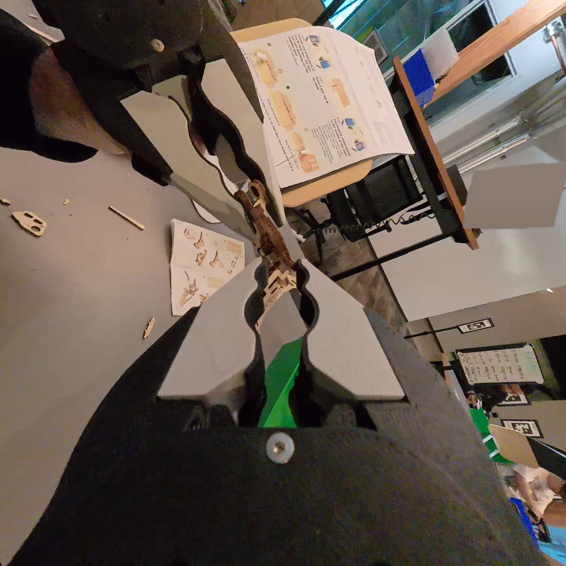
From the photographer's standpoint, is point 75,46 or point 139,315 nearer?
point 75,46

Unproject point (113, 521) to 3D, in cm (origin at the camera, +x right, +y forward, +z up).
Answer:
(-2.8, 4.0, -4.0)

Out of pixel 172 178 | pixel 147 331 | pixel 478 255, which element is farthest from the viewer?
pixel 478 255

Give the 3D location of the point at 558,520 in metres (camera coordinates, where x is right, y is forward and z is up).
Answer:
(3.127, 2.705, -2.693)

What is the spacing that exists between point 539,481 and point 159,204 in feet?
13.524

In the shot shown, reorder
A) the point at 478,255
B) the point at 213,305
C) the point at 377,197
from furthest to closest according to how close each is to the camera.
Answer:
the point at 478,255 > the point at 377,197 > the point at 213,305

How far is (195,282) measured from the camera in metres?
0.431

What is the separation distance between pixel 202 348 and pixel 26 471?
0.295 meters

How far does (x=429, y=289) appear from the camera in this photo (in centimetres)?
440.0

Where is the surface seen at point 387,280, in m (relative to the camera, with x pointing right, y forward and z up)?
(2.074, 4.722, 0.043)

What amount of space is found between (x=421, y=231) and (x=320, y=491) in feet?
15.662

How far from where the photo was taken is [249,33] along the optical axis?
0.450 m

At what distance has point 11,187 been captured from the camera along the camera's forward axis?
0.918 feet

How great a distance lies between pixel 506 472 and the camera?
2.465m

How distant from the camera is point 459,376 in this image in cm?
265.0

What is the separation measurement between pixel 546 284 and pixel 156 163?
17.767 ft

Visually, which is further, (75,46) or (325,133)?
(325,133)

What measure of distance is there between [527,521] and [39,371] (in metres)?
3.452

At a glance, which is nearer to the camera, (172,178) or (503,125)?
(172,178)

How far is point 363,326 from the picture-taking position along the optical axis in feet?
0.278

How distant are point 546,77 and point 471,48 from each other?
5.228 ft

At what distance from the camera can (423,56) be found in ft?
4.305

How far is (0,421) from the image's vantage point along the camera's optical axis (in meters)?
0.217
